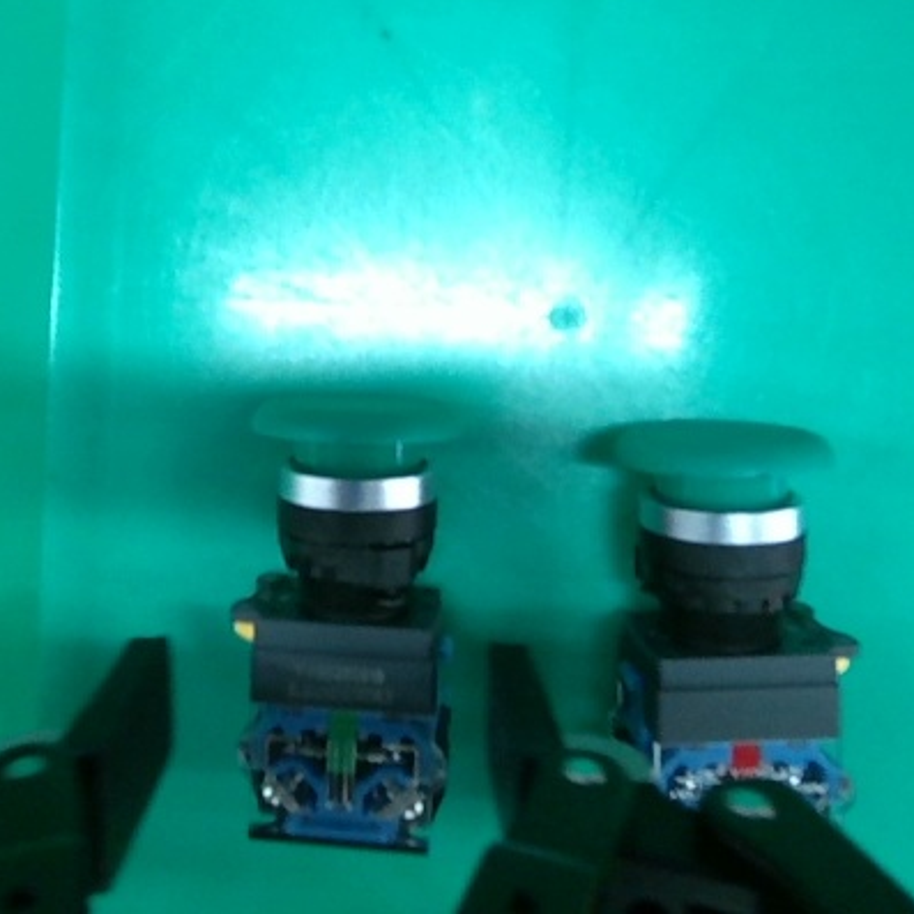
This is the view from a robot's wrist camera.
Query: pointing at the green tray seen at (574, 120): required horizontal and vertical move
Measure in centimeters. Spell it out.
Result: Five centimetres right, eleven centimetres up.
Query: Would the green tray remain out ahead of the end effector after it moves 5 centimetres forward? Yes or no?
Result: No.
